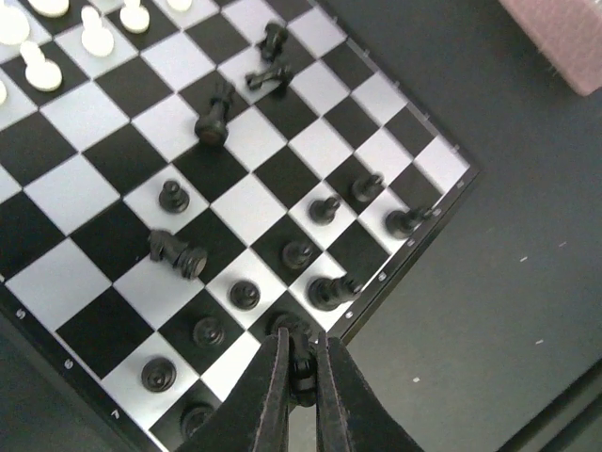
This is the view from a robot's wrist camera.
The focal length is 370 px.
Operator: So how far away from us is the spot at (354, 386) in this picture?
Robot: About 6.6 centimetres
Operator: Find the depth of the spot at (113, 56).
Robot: About 21.0 centimetres
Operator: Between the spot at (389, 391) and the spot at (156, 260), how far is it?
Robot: About 15.5 centimetres
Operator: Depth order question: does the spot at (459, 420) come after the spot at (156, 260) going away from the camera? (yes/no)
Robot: Yes
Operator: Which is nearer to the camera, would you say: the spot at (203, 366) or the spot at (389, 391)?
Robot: The spot at (203, 366)
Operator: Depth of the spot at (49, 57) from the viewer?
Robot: About 19.9 centimetres
